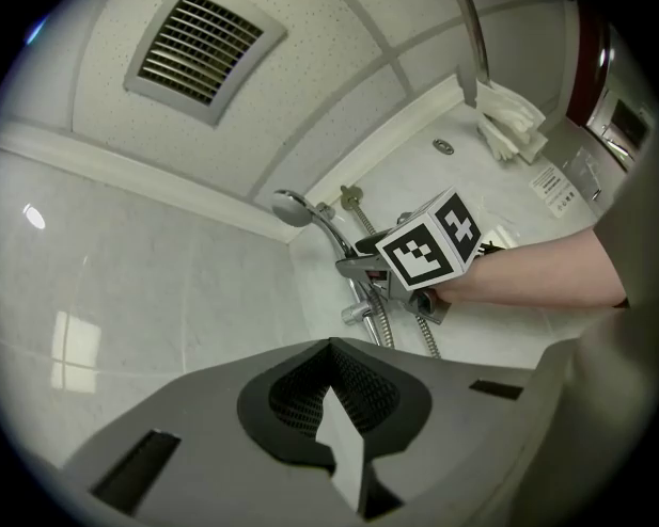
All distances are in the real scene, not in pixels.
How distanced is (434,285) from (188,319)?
1.410 feet

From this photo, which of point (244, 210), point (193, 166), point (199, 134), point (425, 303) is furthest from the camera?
point (244, 210)

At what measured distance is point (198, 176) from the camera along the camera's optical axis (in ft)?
1.102

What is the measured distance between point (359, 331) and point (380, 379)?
33.6cm

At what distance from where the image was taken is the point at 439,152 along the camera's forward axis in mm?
310

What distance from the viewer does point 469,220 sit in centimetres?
12.7

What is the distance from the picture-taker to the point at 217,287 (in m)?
0.341

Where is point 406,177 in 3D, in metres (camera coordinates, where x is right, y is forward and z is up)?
(0.198, 0.363, 0.220)

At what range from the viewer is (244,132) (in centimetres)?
29.3

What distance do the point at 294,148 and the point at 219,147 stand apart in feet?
0.636

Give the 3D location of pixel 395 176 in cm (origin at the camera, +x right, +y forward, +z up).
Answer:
(17.8, 38.3, 23.2)

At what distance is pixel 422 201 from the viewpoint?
0.330 meters

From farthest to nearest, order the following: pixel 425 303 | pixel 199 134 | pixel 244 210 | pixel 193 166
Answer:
1. pixel 244 210
2. pixel 193 166
3. pixel 199 134
4. pixel 425 303

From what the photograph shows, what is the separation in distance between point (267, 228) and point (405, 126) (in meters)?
0.551

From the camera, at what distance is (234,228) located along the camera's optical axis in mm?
459

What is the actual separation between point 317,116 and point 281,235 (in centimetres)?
40.9

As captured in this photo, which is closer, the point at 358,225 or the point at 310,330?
the point at 358,225

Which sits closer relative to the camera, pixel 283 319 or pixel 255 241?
pixel 283 319

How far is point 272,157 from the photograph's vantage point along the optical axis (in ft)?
1.230

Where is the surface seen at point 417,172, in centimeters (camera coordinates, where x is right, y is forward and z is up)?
(22.2, 34.6, 22.9)

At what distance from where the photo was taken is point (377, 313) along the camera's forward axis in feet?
1.033

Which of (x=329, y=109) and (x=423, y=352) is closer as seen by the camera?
(x=423, y=352)

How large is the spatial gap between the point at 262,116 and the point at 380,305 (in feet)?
1.619
